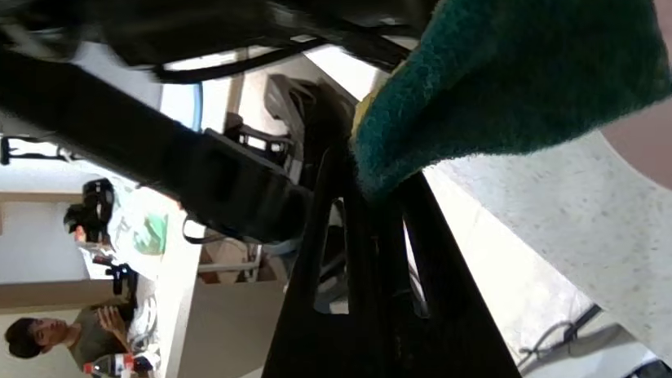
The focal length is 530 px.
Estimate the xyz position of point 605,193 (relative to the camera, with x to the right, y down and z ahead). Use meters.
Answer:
(0.172, 0.003, 0.340)

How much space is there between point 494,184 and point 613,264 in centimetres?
11.3

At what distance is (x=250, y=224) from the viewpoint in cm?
52.7

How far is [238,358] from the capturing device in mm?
1942

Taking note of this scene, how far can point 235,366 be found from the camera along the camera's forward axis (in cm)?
190.2

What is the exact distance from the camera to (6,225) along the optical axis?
452.5 centimetres

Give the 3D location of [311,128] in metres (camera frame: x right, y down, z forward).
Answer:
(-0.112, -0.264, 2.260)

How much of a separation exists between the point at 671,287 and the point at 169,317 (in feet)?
4.72

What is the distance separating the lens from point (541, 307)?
120.5cm

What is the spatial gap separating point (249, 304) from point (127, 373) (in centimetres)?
68.8

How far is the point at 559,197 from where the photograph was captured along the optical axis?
0.37m

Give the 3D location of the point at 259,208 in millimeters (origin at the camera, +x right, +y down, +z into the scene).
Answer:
(-78, 19, 529)

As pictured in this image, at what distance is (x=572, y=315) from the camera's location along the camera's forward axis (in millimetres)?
1116

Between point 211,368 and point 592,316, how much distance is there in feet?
4.24

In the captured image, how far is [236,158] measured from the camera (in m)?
0.50

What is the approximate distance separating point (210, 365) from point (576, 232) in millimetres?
1725

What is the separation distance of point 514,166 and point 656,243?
11.8 centimetres

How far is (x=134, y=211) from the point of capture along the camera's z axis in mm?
1592
